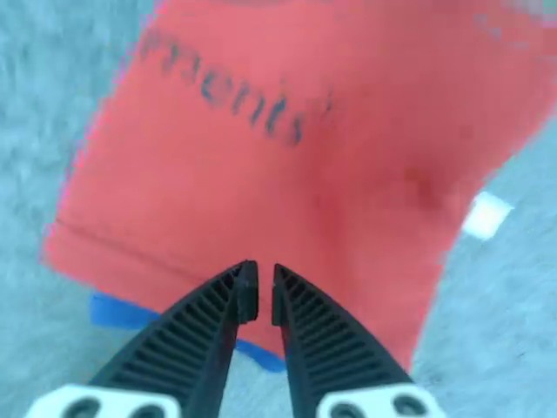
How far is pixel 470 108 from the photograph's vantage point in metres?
0.24

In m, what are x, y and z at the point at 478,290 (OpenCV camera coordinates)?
(0.133, 0.056, 0.274)

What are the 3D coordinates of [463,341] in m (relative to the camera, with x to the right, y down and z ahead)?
(0.126, 0.094, 0.281)

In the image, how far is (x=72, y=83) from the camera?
8.20 inches

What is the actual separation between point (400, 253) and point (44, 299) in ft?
0.70

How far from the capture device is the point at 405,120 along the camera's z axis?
0.23 meters

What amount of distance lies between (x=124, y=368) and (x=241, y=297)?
4.2 centimetres

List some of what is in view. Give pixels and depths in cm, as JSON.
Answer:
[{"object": "red shirt", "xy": [287, 174], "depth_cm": 22.6}]

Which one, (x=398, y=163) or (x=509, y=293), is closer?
(x=398, y=163)

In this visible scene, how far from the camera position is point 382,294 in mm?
241

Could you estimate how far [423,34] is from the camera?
22.3 centimetres

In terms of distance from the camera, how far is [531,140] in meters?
0.26

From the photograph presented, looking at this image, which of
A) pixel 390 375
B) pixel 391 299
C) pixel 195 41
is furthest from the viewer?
pixel 391 299

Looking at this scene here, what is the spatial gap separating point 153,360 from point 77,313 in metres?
0.18

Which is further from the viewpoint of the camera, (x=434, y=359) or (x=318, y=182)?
(x=434, y=359)

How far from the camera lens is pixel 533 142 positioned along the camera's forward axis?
0.26 metres

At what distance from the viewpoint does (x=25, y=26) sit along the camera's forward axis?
20.0 cm

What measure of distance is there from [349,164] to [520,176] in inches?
4.71
